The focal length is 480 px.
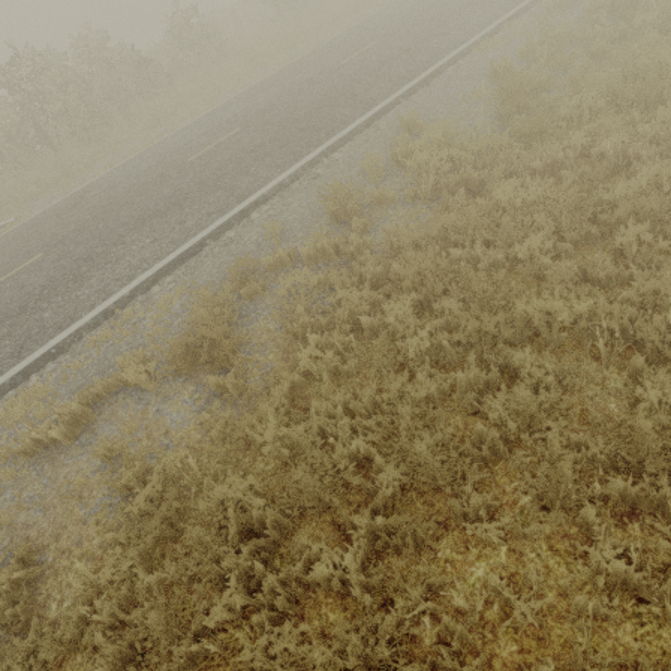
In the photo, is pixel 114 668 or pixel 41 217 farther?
pixel 41 217

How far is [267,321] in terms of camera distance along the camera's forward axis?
6562mm

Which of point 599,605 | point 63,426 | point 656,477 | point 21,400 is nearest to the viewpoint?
point 599,605

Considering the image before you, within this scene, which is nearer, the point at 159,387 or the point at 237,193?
the point at 159,387

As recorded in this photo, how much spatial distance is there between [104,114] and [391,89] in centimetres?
1441

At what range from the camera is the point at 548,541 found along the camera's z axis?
390cm

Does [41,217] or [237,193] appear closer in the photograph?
[237,193]

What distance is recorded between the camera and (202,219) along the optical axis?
30.2 ft

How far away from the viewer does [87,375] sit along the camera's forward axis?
6.92 metres

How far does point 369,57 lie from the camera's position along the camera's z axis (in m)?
13.6

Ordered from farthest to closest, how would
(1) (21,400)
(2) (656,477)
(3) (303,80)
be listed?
(3) (303,80), (1) (21,400), (2) (656,477)

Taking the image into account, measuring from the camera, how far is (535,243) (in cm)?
570

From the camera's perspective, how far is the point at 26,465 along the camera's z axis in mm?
5928

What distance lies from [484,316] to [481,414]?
114 centimetres

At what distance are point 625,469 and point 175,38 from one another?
23891 mm

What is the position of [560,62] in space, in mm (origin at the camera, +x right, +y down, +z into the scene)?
(4414, -5402, 9430)

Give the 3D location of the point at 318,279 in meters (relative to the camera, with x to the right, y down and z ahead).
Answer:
(-0.26, -0.79, 6.61)

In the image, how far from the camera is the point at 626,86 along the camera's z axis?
330 inches

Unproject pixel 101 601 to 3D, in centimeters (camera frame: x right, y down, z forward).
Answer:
(-209, 235, 427)

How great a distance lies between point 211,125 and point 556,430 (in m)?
13.0

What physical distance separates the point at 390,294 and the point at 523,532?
345cm

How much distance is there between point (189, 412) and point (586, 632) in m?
4.35

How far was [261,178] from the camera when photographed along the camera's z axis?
32.1 ft
